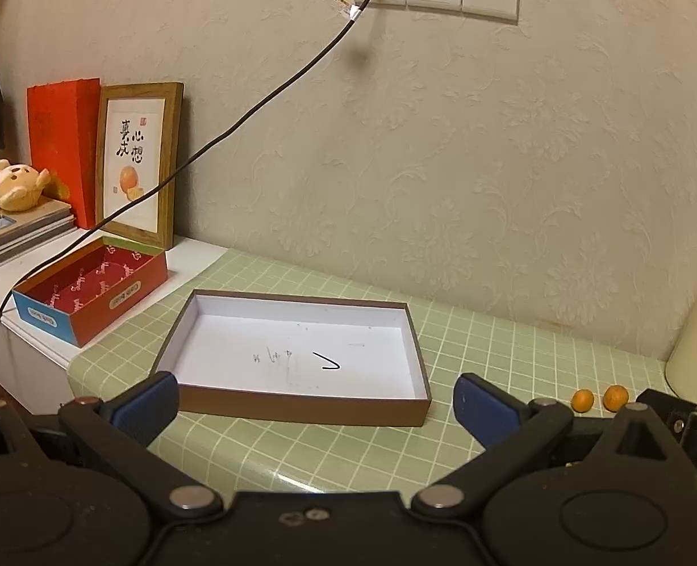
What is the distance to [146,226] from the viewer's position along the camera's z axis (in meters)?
0.80

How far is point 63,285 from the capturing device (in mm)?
628

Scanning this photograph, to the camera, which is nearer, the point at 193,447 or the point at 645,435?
the point at 645,435

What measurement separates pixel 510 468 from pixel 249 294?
0.57 meters

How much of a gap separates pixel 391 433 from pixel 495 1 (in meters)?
0.60

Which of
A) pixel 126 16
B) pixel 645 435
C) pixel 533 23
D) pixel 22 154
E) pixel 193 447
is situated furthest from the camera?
pixel 22 154

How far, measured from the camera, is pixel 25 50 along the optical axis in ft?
2.70

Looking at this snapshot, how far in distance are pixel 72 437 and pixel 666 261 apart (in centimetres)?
76.7

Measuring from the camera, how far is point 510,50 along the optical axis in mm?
523

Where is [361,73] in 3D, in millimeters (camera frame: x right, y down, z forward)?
(25, -331, 614)

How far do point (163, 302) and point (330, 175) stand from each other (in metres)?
0.35

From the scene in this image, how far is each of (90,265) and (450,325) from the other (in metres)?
0.65

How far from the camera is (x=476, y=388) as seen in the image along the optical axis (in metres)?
0.12

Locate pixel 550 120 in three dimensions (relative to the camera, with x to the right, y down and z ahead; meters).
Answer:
(0.305, -0.239, 0.548)

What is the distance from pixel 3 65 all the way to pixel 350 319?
1.35m

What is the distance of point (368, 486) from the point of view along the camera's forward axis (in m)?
0.39

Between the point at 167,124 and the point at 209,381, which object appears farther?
the point at 167,124

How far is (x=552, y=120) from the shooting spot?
546mm

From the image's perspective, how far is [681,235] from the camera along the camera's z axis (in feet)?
1.74

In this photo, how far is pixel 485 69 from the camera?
0.55 m

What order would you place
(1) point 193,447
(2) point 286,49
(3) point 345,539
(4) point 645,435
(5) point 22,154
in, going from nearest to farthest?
(3) point 345,539, (4) point 645,435, (1) point 193,447, (2) point 286,49, (5) point 22,154

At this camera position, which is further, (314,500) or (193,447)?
(193,447)

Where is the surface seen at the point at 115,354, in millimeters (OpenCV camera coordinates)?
(-319, 100, 514)
